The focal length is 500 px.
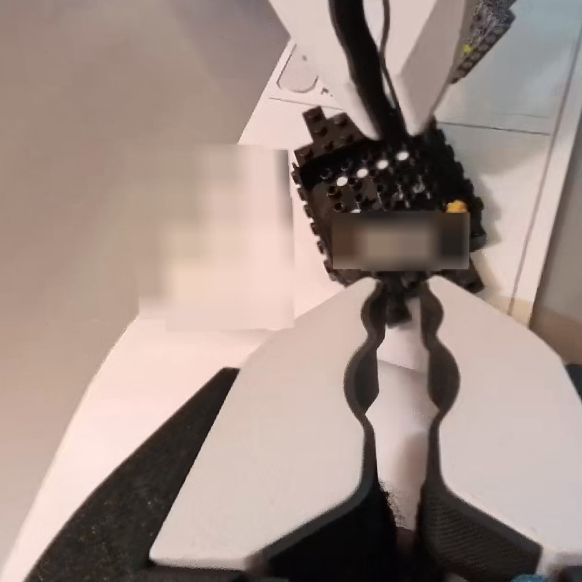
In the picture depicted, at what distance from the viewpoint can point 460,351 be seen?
93 mm

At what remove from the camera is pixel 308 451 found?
78mm

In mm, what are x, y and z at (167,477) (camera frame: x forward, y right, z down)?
(79, -17, 28)

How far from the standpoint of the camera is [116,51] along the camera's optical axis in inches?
10.72

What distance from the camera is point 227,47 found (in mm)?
248

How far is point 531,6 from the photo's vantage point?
0.196m

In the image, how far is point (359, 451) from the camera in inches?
3.00

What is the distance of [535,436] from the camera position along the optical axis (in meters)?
0.072

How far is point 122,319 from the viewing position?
0.201 m

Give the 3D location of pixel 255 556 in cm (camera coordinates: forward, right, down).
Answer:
(6.4, -0.3, 3.4)

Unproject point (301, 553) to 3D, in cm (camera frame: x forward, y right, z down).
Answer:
(6.6, 0.2, 3.5)

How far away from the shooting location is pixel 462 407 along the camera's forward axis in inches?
3.15
